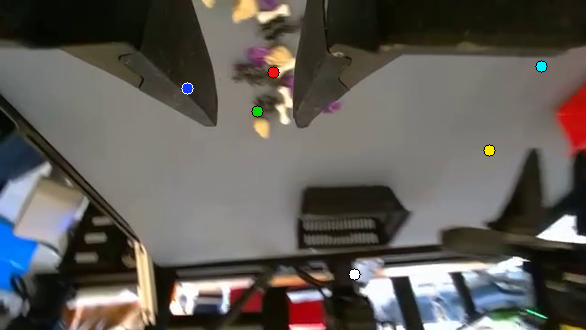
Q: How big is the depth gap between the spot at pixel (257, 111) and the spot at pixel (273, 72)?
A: 4.2 centimetres.
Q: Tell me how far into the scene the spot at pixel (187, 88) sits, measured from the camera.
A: 7.8 centimetres.
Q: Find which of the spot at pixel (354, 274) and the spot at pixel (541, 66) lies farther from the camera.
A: The spot at pixel (354, 274).
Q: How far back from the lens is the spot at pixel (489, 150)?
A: 38.1 centimetres.
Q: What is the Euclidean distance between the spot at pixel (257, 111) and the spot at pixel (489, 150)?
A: 30.4 centimetres.
